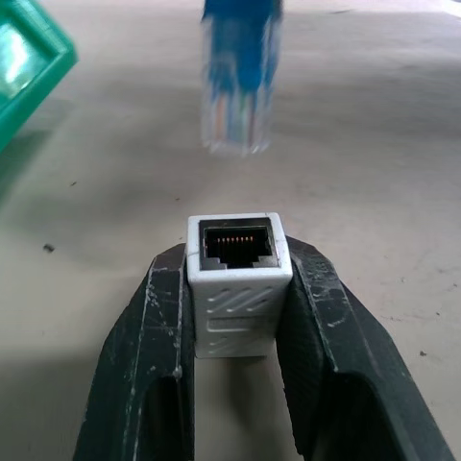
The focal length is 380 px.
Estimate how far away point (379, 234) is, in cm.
12.0
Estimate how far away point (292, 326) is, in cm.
7.3
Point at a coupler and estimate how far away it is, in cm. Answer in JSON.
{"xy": [236, 279], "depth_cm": 7.5}
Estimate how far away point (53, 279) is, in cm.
11.0
